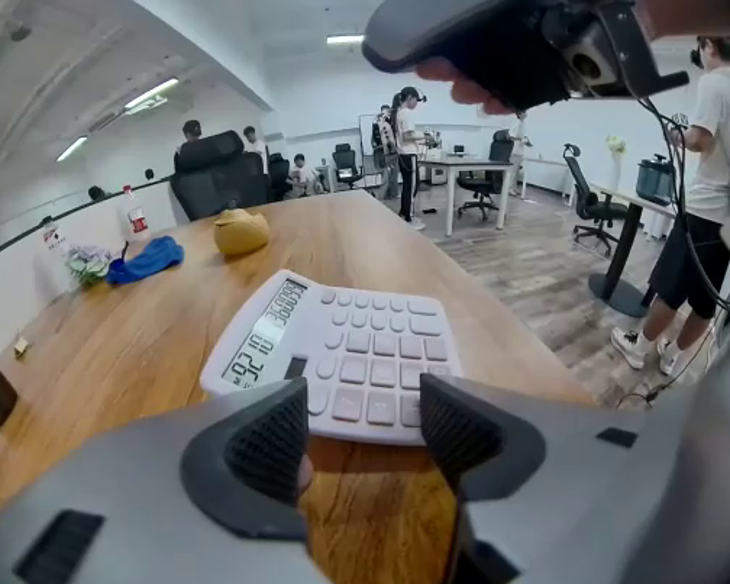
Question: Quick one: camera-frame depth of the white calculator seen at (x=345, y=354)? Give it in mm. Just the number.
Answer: 132

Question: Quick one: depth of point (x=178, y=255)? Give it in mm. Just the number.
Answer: 362

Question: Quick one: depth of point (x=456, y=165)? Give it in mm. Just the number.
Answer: 1739

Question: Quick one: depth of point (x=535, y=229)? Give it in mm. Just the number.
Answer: 2117

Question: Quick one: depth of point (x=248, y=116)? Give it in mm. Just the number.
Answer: 3077

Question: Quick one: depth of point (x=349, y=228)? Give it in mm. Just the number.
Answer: 399

